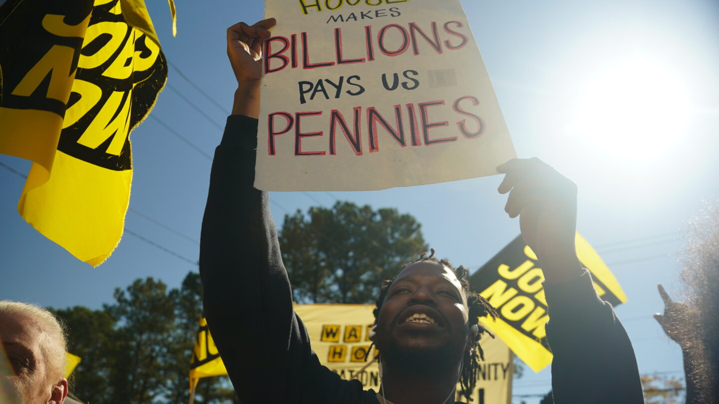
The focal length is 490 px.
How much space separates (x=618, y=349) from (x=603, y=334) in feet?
0.21

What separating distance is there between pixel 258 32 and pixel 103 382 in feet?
125

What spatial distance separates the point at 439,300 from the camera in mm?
2035

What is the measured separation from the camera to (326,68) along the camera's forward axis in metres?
1.84

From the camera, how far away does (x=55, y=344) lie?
1.78 metres

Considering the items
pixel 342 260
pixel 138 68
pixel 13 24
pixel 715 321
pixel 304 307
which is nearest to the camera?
pixel 715 321

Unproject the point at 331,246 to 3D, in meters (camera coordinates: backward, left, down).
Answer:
(-27.41, 1.58, 2.47)

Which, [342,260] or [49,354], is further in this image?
[342,260]

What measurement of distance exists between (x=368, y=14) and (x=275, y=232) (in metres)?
0.96

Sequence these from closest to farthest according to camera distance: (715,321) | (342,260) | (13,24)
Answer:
1. (715,321)
2. (13,24)
3. (342,260)

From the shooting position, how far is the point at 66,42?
1729 mm

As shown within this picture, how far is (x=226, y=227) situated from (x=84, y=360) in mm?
40379

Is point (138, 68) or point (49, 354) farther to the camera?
point (138, 68)

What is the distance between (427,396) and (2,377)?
1.41 meters

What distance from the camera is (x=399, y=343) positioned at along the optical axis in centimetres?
185

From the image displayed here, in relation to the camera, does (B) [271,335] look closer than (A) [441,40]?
Yes

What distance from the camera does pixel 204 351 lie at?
284 inches

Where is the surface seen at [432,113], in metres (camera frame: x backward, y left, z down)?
(-1.71, -0.25, -0.31)

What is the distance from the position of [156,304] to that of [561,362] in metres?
38.0

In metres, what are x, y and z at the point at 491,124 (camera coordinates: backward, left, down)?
(-1.63, -0.44, -0.26)

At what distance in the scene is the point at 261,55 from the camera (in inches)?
77.8

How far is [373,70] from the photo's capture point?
1.83m

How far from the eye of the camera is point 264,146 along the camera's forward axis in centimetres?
164
